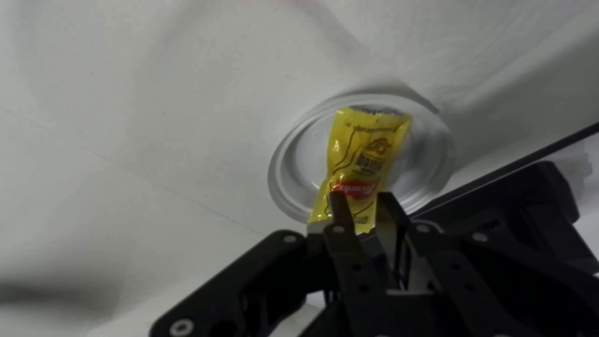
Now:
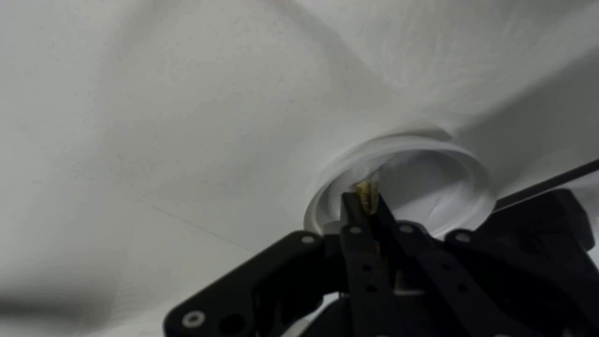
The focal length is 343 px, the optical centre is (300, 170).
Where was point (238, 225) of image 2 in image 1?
[240, 203]
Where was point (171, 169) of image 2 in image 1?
[176, 143]
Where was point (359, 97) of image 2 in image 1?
[349, 69]
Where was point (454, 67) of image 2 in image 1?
[435, 38]
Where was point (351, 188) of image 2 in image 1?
moved
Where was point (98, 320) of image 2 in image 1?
[105, 307]
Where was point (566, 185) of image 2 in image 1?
[549, 157]
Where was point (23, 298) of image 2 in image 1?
[33, 283]
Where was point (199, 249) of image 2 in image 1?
[202, 228]
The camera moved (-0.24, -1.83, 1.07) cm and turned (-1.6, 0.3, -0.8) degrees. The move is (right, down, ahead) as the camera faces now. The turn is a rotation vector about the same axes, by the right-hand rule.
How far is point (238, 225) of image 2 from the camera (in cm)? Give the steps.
Match in image 1: (240, 203)
Lens distortion: small
Corrected for the turn = (240, 203) rotated by (1.6, -0.3, 0.8) degrees = (238, 193)
Parallax in y = 193 - 225 = -32 px
Pixels from centre = 193 - 170 = 23 px
Depth = (focal length × move down - pixels from centre × move ahead) / parallax = (343 × (-1.83) - 23 × 1.07) / (-32) = (-627.69 - 24.61) / (-32) = -652.3 / (-32) = 20.4 cm
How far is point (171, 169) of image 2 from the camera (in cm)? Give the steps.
Match in image 1: (176, 143)
Lens distortion: small
Corrected for the turn = (176, 143) rotated by (1.6, -0.3, 0.8) degrees = (174, 132)
Parallax in y = 132 - 169 = -37 px
Pixels from centre = 132 - 170 = -38 px
Depth = (focal length × move down - pixels from centre × move ahead) / parallax = (343 × (-1.83) - (-38) × 1.07) / (-37) = (-627.69 - (-40.66)) / (-37) = -587.03 / (-37) = 15.9 cm
